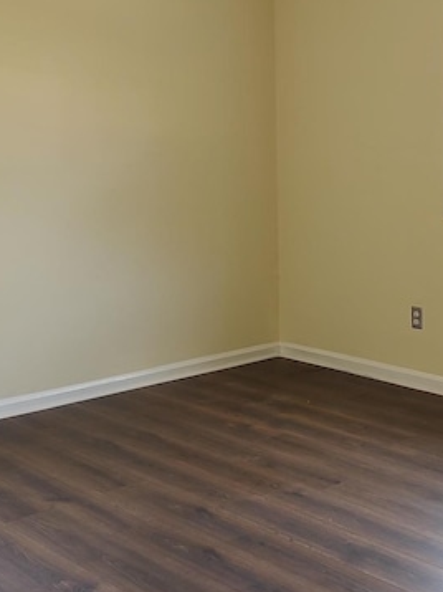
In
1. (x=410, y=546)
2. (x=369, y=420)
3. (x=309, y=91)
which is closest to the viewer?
(x=410, y=546)

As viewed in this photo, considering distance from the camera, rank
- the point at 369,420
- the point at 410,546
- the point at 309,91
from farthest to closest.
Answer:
the point at 309,91, the point at 369,420, the point at 410,546

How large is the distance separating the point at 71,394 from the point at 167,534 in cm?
178

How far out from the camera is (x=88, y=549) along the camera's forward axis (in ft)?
10.8

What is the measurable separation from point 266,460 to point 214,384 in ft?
4.16

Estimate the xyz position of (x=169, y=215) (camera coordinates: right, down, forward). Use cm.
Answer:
(-28, -45, 529)

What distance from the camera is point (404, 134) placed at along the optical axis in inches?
195

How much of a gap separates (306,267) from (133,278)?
43.8 inches

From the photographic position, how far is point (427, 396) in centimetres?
495

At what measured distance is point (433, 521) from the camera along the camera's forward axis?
340 centimetres

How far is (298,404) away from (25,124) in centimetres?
197

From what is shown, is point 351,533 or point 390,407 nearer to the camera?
point 351,533

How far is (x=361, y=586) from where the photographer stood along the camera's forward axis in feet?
9.68

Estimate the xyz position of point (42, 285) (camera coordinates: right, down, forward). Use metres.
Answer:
(-0.90, -0.05, 4.86)

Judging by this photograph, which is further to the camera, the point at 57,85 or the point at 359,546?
the point at 57,85

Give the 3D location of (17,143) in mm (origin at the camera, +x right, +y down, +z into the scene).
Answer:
(-989, -746, 4687)

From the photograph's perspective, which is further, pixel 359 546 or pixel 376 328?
pixel 376 328

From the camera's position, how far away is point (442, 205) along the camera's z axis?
4.82 meters

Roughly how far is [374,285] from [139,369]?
140 cm

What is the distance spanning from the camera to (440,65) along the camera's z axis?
4.72m

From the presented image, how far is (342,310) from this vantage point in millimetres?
5488

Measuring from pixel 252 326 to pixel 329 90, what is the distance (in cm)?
150

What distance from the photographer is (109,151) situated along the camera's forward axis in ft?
16.4
